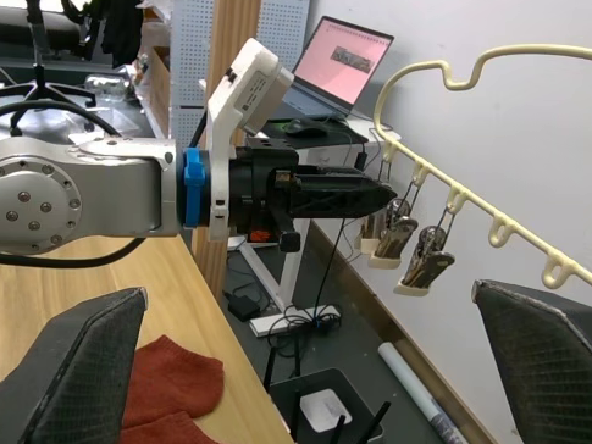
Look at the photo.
From where the picture was taken, the point at (425, 388) is about 1317 mm away.
The z-distance from the camera to the point at (359, 67) is 1435 mm.
The image puts the point at (38, 277) at a depth of 519 mm.
Going straight from the point at (55, 184) to the point at (359, 67) covers 1308 mm.
Measured from the camera, the point at (55, 184) is 240 mm away.
Relative to the camera, the point at (50, 336) sits at a depth of 74 mm.
